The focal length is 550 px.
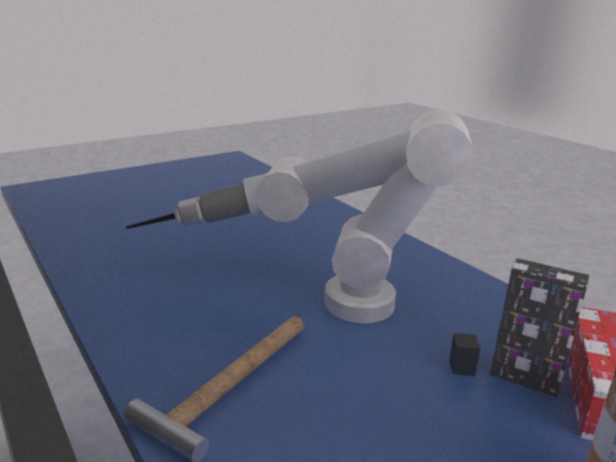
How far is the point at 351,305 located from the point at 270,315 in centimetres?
13.0

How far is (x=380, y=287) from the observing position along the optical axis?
0.896 metres

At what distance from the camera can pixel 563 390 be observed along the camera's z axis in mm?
748

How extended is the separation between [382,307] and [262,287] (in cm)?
22.0

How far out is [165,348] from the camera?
2.600ft

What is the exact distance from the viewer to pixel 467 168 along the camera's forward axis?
75.2 cm

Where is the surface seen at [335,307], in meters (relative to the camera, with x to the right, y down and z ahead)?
(0.043, 0.121, 0.879)

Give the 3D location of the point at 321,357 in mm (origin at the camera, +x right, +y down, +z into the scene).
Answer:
(19, 181, 789)

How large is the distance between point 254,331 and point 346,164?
29.0cm

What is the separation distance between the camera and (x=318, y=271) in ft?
3.369

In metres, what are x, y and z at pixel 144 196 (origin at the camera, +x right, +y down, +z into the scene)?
(-0.406, -0.085, 1.356)

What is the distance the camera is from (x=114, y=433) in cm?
170.1

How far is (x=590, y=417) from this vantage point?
655 millimetres

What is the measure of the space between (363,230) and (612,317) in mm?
362

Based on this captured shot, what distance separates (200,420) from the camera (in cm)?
66.5

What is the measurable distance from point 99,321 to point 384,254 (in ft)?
1.481

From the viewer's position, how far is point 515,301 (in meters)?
0.714

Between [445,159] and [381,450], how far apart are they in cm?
37.9
